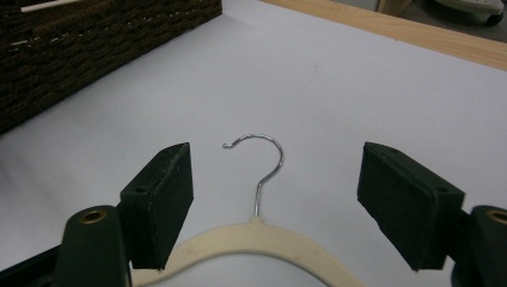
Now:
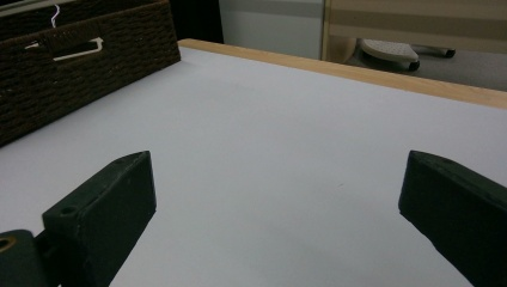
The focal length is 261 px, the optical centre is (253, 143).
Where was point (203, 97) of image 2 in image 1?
[264, 87]
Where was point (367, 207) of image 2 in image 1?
out of view
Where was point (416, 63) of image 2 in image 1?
[499, 17]
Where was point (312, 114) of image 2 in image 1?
[465, 147]
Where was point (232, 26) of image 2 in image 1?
out of view
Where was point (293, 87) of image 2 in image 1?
[413, 83]
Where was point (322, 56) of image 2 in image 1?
[379, 5]
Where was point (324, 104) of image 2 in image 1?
[481, 126]
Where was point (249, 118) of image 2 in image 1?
[349, 144]
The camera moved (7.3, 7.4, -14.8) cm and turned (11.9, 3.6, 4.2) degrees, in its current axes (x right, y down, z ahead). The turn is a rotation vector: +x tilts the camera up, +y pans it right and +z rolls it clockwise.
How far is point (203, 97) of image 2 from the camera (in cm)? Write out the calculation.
In image 1: (264, 87)
Lens distortion: small
Without the rotation = (264, 87) rotated by (-11.9, -3.6, -4.2) degrees = (245, 142)
Disparity in y = 142 − 97 = 45 px
Pixels from centre = 142 − 143 = -1 px
Depth = (focal length × move down − pixels from centre × move ahead) / disparity = (261 × 7.4 − (-1) × (-14.8)) / 45 = (1931.4 − 14.8) / 45 = 1916.6 / 45 = 42.6 cm
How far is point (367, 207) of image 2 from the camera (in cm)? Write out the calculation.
In image 1: out of view, so can't triangulate
Depth ≈ 23.2 cm
